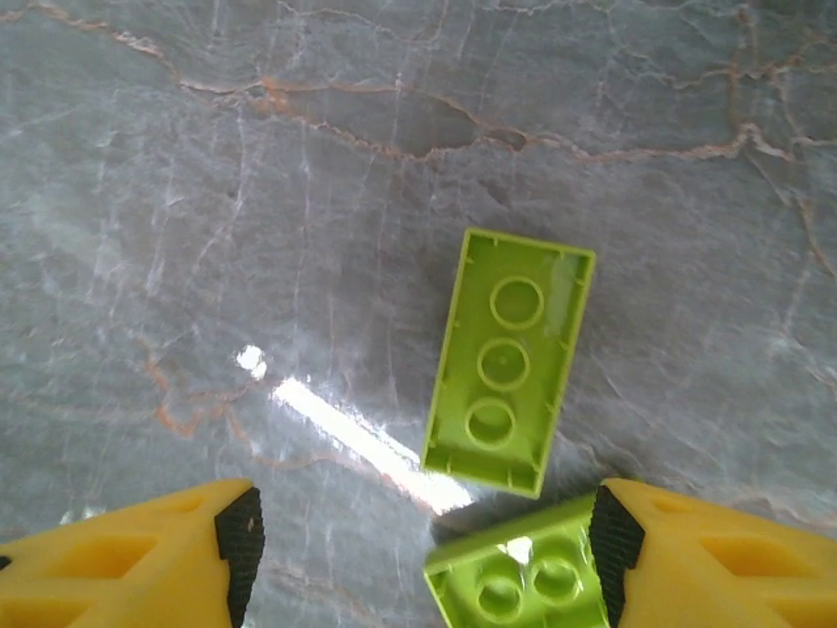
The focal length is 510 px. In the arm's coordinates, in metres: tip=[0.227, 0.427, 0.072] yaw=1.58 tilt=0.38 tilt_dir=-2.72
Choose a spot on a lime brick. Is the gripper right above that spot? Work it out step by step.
Lime brick: pixel (510, 360)
Spot straight below the gripper: (451, 426)
Offset right in the picture ≈ 0.015 m
Offset up in the picture ≈ 0.018 m
Picture right, in the arm's axes = (cos(yaw), sin(yaw)) = (cos(1.58), sin(1.58)) = (-0.009, 1.000)
Picture up, in the arm's axes = (-sin(yaw), cos(yaw)) = (-1.000, -0.009)
Move = offset right × picture right + offset up × picture up = 0.015 × (-0.009, 1.000) + 0.018 × (-1.000, -0.009) = (-0.018, 0.015) m
Goal = tip + move = (0.227, 0.427) + (-0.018, 0.015) = (0.209, 0.442) m
Distance to move = √((-0.018)² + 0.015²) = 0.023 m
Lined up (within 0.02 m)? 0.023 ≥ 0.02, so no
